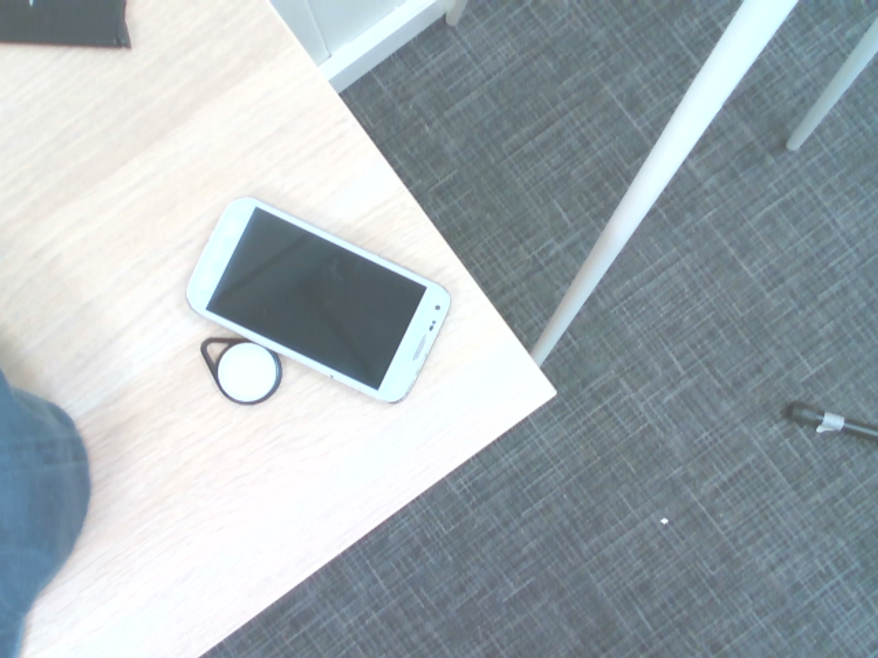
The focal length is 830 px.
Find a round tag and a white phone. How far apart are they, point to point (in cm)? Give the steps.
Round tag: at (248, 372), depth ≈ 46.6 cm
White phone: at (318, 296), depth ≈ 46.3 cm
Difference in the image plane ≈ 5.8 cm
Depth difference = 46.6 − 46.3 = 0.3 cm
Total distance = √(difference in the image plane² + depth difference²) = √(5.8² + 0.3²) = 5.8 cm
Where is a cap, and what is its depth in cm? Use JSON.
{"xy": [34, 528], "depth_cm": 40.5}
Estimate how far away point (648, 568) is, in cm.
117.8
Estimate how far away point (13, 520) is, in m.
0.386
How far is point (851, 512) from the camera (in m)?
1.182
